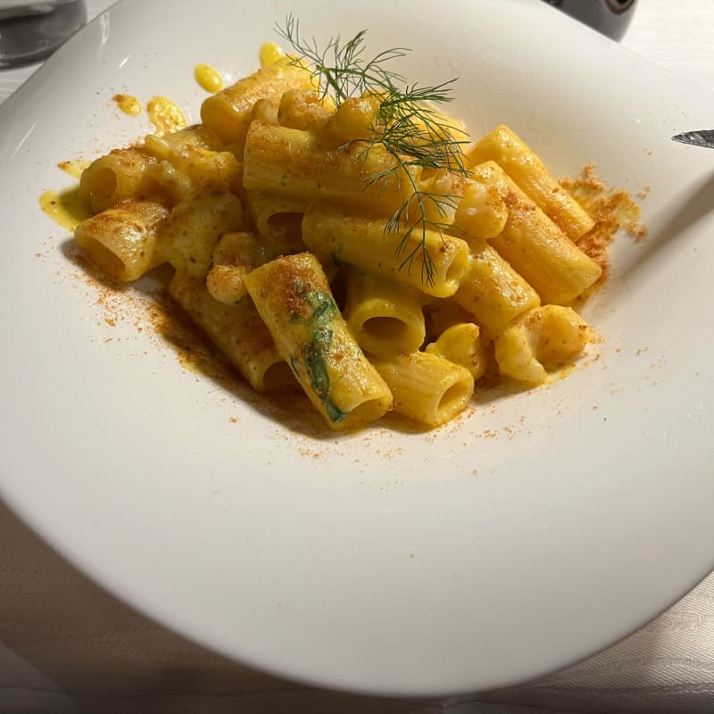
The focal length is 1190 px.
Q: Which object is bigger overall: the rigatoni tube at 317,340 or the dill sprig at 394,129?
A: The dill sprig.
